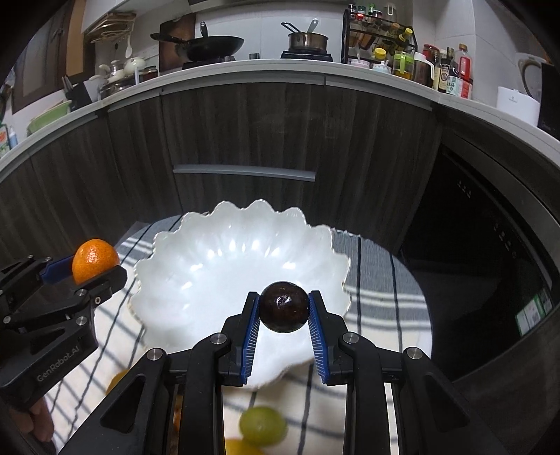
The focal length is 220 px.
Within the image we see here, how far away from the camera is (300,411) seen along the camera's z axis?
0.186 meters

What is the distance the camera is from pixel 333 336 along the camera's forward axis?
0.078 meters

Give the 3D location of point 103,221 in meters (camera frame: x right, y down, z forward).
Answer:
(-0.887, -0.100, 0.788)

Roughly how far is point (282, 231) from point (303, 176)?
44.6 centimetres

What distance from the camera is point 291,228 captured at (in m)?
0.341

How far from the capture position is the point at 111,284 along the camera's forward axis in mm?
112

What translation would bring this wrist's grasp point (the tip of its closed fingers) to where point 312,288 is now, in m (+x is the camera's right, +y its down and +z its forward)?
(0.039, 0.029, 0.165)

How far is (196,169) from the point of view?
30.59 inches

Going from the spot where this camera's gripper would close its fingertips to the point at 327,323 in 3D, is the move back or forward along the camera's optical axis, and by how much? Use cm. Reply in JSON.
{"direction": "back", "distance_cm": 4.3}

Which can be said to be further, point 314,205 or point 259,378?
point 314,205

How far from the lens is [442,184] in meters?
0.509

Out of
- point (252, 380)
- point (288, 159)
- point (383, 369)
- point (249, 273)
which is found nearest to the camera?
point (383, 369)

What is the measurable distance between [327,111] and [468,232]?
0.527 m

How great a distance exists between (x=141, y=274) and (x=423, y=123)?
2.674 feet

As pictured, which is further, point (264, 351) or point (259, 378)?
point (264, 351)

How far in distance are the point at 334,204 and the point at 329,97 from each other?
0.392 metres

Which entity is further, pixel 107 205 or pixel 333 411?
pixel 107 205

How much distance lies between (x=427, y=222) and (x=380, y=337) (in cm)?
53.5

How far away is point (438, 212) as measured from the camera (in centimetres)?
53.9

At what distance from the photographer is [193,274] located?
1.036 feet

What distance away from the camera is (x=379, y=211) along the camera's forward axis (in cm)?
76.8

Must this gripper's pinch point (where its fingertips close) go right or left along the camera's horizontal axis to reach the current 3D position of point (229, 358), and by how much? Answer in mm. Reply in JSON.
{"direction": "left", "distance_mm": 20}

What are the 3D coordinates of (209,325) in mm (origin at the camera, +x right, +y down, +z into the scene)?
(-98, 111, 259)

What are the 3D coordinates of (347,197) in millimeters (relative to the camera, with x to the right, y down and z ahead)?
(236, -161, 758)

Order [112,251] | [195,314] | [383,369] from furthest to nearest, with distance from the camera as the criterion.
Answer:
[195,314]
[112,251]
[383,369]

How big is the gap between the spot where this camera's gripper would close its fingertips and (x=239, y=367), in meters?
0.069

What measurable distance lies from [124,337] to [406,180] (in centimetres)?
86.9
